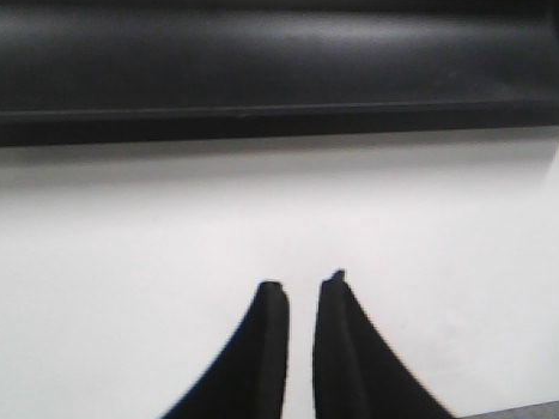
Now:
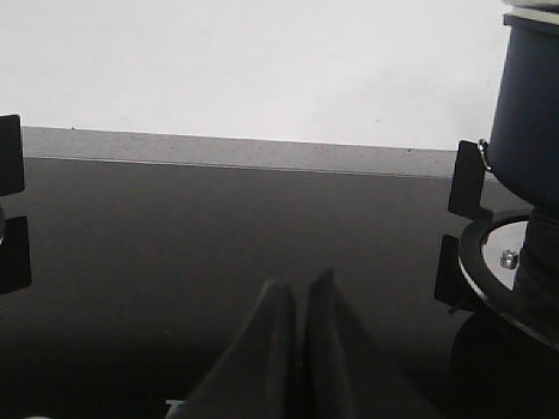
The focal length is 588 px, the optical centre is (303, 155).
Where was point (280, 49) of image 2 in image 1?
[118, 389]
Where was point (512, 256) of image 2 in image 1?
out of view
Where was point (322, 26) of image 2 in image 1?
[164, 358]
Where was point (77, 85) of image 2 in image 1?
out of view
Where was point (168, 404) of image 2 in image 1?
out of view
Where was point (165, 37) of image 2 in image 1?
out of view
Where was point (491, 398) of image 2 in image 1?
out of view
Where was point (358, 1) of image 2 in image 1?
[200, 327]
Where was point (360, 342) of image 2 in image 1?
on the gripper
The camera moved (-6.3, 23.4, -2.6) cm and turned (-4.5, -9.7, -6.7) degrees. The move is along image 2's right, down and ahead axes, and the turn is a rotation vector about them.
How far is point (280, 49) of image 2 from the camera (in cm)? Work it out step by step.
In image 1: (118, 389)
Lens distortion: small
Without the rotation = (118, 389) rotated by (4.5, 9.7, 6.7) degrees = (205, 313)
Shift in y = 313 - 49 = 264 px
Pixels from centre = 313 - 155 = 158 px
Depth = (focal length * move down - pixels from centre * move ahead) / shift = (588 * 23.4 - 158 * (-2.6)) / 264 = (13759.2 - (-410.8)) / 264 = 14170 / 264 = 53.7 cm
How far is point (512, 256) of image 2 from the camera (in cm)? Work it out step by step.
In image 1: out of view, so can't triangulate
Depth ≈ 34.3 cm
